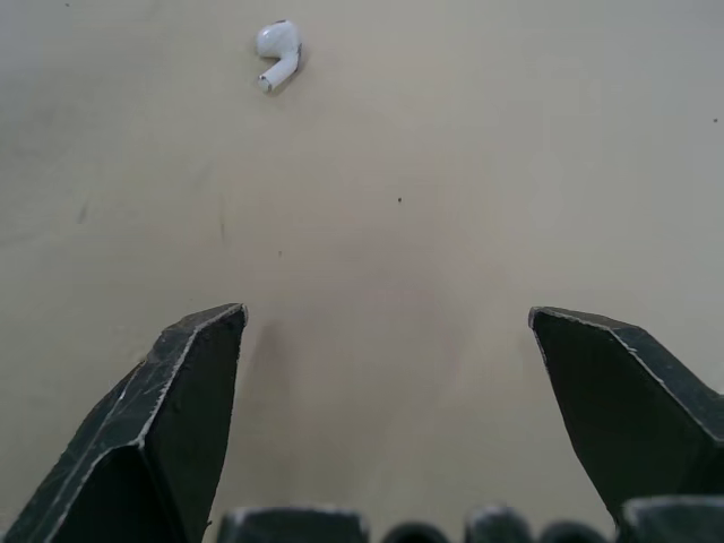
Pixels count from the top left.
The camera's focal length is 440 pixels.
1. quick q: the loose earbud @ (276, 51) farther from cam than the point at (338, 484)? Reply YES or NO.
YES
2. What's the range from the camera to the point at (231, 250)?
131 millimetres
3. Camera-to-point at (359, 465) range?
104 millimetres
4. Okay, the point at (102, 431) versus the point at (424, 403): which one's closer to the camera?
The point at (102, 431)
5. Depth of the point at (441, 359) from the viewer?
120 millimetres
6. Estimate the real-world distance between the point at (338, 484) and the loose earbud @ (276, 51).
150 millimetres
7. At what distance from the camera does the point at (194, 197) appear?
140 millimetres
8. Distance between the point at (441, 359) and the point at (424, 403) please
13 millimetres
